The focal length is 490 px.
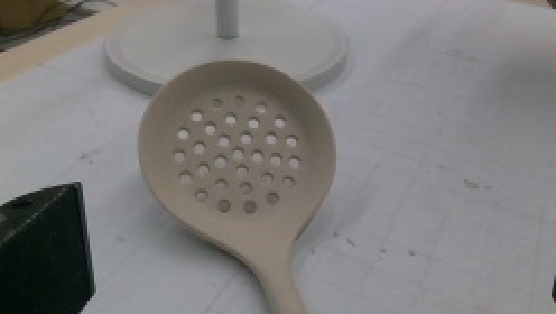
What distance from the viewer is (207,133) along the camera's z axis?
0.257 meters

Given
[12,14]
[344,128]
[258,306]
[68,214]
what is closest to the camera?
[68,214]

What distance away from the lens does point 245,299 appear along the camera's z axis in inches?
8.49

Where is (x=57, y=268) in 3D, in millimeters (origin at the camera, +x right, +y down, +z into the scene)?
(-37, 19, 80)

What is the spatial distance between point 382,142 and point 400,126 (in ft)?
0.085

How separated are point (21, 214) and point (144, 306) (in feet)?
0.481

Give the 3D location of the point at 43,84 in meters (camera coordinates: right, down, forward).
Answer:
(-0.180, -0.056, 0.373)

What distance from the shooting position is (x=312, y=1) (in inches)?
21.93

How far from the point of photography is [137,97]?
361 millimetres

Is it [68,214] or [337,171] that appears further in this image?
[337,171]

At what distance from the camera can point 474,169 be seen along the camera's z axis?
30.4 cm

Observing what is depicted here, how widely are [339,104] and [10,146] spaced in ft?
0.738

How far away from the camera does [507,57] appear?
17.72 inches

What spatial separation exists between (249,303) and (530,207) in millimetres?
172

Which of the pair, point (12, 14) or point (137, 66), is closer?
point (137, 66)

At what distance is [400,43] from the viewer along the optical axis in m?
0.466

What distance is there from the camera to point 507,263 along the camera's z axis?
0.787ft
